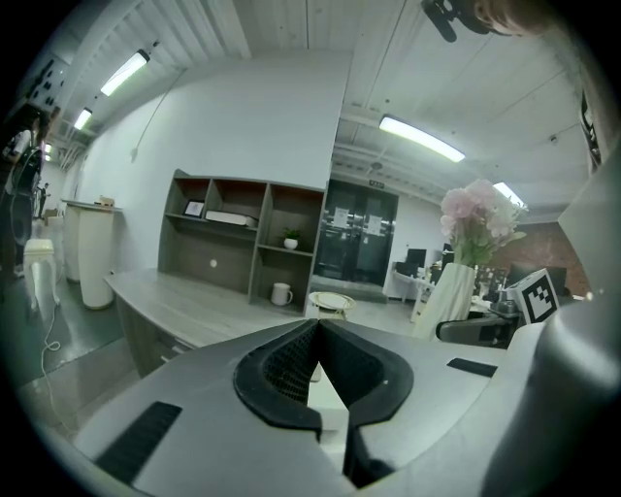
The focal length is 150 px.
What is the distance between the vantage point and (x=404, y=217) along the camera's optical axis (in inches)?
129.93

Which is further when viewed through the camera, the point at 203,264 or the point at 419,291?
the point at 419,291

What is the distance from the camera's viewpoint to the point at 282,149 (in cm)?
73.4

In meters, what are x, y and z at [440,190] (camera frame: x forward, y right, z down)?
(2.703, 3.032, -1.373)

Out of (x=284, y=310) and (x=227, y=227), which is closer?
(x=284, y=310)

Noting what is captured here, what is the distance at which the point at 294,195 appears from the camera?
71.5cm

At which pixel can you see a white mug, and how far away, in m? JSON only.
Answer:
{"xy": [282, 294], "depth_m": 0.688}

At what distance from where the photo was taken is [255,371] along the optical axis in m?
0.045

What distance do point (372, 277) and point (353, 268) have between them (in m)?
0.527

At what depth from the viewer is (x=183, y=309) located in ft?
1.403

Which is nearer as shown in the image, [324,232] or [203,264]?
[203,264]

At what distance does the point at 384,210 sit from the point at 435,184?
129.3 cm

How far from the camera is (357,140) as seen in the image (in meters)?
2.014

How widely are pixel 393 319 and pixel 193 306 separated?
9.264 feet

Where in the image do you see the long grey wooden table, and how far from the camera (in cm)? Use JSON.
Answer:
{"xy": [185, 312], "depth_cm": 41.6}

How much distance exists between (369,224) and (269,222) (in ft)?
10.285

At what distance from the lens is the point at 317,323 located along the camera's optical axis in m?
0.107

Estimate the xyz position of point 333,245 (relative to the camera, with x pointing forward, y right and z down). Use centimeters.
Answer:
(343.3, 49.2, -7.7)

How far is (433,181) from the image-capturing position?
2354 mm
